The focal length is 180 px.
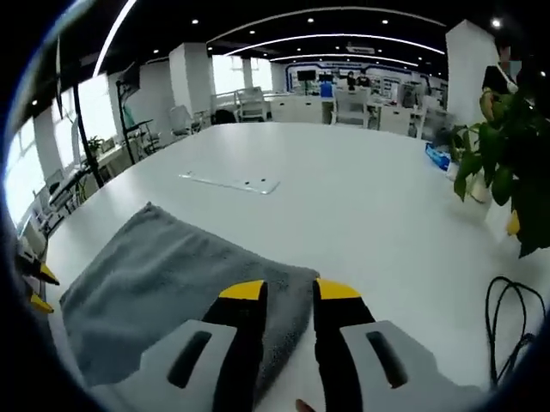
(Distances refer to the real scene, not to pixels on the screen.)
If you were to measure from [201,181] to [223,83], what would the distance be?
564.4cm

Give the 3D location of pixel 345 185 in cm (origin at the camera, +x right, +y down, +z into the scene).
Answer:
(12.0, -2.8, 34.1)

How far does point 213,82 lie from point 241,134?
197.39 inches

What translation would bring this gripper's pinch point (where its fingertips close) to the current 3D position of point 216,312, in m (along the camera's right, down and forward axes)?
(-0.042, -0.005, -0.061)

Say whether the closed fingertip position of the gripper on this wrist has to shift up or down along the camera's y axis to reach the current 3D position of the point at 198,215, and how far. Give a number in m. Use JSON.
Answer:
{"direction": "up", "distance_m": 0.028}

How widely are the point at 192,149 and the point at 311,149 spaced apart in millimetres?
464

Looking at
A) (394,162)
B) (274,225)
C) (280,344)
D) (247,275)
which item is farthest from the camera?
(394,162)

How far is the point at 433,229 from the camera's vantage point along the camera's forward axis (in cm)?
22.0

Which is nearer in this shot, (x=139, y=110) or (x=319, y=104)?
(x=319, y=104)

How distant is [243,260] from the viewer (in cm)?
21.4

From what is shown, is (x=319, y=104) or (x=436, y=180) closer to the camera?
(x=436, y=180)

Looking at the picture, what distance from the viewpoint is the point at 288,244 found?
23.5 cm

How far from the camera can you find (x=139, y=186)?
427 mm

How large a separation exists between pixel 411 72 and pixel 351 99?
16.678 feet

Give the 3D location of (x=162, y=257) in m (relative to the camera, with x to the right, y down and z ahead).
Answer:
(-0.178, 0.083, 0.214)

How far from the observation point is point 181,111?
2774 millimetres

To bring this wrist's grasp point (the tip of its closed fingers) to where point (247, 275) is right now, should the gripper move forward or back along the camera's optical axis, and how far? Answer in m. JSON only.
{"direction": "forward", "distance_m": 0.069}

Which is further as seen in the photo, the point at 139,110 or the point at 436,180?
the point at 139,110

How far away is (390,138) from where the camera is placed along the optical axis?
613 mm

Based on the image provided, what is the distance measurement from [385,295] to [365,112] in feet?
8.13

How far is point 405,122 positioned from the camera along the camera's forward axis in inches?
70.93

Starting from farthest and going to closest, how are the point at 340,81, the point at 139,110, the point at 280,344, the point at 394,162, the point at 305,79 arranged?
the point at 305,79 > the point at 139,110 > the point at 340,81 > the point at 394,162 > the point at 280,344

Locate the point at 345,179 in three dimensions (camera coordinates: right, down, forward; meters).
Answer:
(0.125, -0.042, 0.360)

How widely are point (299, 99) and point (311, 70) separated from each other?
341.9 centimetres

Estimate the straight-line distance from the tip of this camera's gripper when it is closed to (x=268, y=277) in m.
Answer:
0.08

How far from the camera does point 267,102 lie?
256.5 centimetres

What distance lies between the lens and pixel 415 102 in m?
2.11
